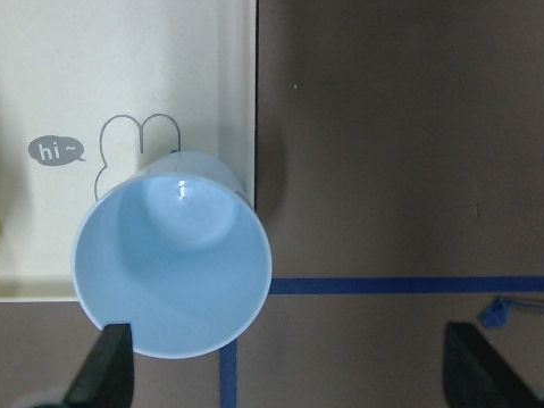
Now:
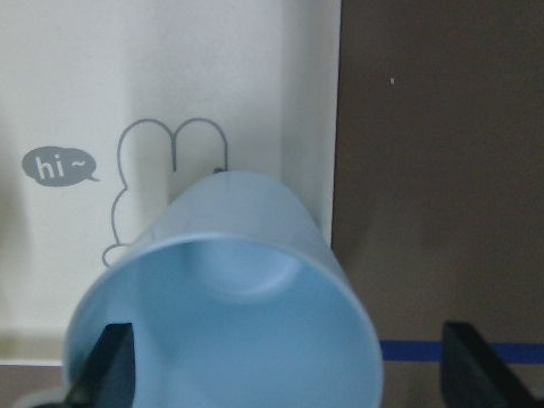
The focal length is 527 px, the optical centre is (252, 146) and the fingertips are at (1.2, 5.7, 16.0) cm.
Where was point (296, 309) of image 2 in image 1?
[229, 248]
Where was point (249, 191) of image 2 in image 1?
[194, 163]
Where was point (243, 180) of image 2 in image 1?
[190, 156]
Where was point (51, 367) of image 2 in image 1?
[46, 306]
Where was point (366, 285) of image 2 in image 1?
[282, 238]
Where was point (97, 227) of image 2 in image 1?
[83, 196]
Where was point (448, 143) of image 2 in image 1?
[337, 130]
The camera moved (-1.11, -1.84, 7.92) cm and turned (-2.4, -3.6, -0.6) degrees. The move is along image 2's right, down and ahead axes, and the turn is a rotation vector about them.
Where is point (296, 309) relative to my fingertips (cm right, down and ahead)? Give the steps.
In image 1: (229, 248)
Lens distortion: small
With the camera's turn undone = (229, 248) rotated by (2.4, 3.6, 0.6) degrees = (261, 225)
Parallax in y = 225 - 309 = -84 px
Pixels from centre = 225 - 146 = 79 px
Depth = (focal length * move down - pixels from centre * move ahead) / parallax = (527 * (-1.84) - 79 * 7.92) / (-84) = (-969.68 - 625.68) / (-84) = -1595.36 / (-84) = 19.0 cm
Right of the camera = (x - centre x) * depth / focal length = (296 - 252) * 19.0 / 527 = 1.6 cm
Down from the camera = (y - centre y) * depth / focal length = (309 - 146) * 19.0 / 527 = 5.9 cm
Offset = (right, down, depth) - fingertips = (1.6, 5.9, 19.0) - (1.2, 5.7, 16.0) = (0.4, 0.2, 3.0) cm
Would closing now pinch that exact spot? no
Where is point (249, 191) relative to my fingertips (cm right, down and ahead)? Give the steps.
In image 1: (194, 163)
Lens distortion: small
With the camera's turn undone = (194, 163) rotated by (2.4, 3.6, 0.6) degrees = (227, 140)
Parallax in y = 140 - 191 = -51 px
Pixels from centre = 140 - 146 = -6 px
Depth = (focal length * move down - pixels from centre * move ahead) / parallax = (527 * (-1.84) - (-6) * 7.92) / (-51) = (-969.68 - (-47.52)) / (-51) = -922.16 / (-51) = 18.1 cm
Right of the camera = (x - centre x) * depth / focal length = (249 - 252) * 18.1 / 527 = -0.1 cm
Down from the camera = (y - centre y) * depth / focal length = (191 - 146) * 18.1 / 527 = 1.5 cm
Offset = (right, down, depth) - fingertips = (-0.1, 1.5, 18.1) - (1.2, 5.7, 16.0) = (-1.3, -4.2, 2.1) cm
Would closing now pinch that exact spot? no
